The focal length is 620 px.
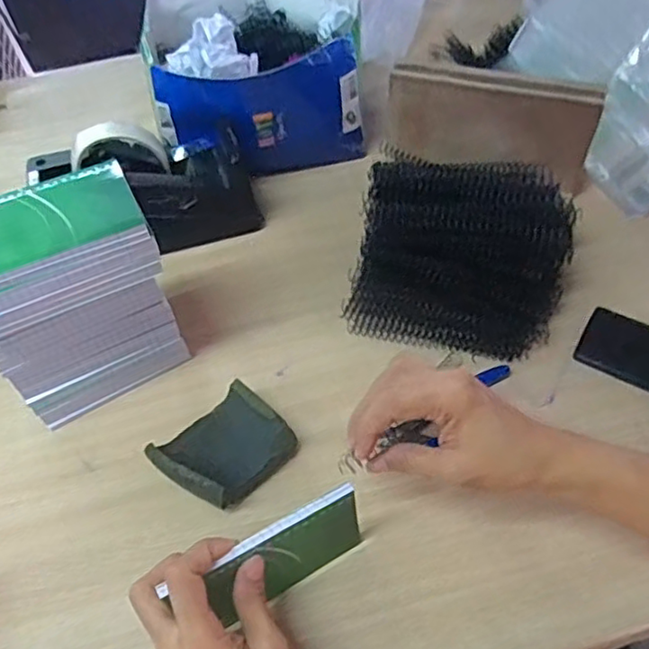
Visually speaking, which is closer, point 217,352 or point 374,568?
point 374,568

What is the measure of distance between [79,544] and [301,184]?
430mm

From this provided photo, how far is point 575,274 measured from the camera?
593 mm

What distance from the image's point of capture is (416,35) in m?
0.873

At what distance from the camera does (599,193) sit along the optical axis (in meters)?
0.672

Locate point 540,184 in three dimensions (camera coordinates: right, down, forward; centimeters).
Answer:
(17.4, -11.3, 51.2)

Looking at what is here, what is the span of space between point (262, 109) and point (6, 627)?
1.619ft

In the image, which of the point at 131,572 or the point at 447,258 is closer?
the point at 131,572

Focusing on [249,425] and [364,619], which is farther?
[249,425]

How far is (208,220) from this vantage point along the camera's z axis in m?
0.628

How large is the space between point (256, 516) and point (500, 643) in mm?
188

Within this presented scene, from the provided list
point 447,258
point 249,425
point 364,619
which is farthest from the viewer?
point 447,258

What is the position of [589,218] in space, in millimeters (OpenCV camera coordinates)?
(269, -107, 645)

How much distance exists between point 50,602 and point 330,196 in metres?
0.461

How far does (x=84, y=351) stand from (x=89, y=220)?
0.117m

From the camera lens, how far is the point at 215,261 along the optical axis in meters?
0.630

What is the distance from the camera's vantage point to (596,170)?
68.1 cm

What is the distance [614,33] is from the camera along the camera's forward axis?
664 mm

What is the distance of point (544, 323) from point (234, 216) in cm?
31.8

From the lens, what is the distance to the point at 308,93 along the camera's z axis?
2.070ft

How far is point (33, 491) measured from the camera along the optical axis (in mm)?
479

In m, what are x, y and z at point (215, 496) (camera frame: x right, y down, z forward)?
(-0.079, 0.124, 0.442)

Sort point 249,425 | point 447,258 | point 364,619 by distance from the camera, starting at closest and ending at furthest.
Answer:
point 364,619 < point 249,425 < point 447,258
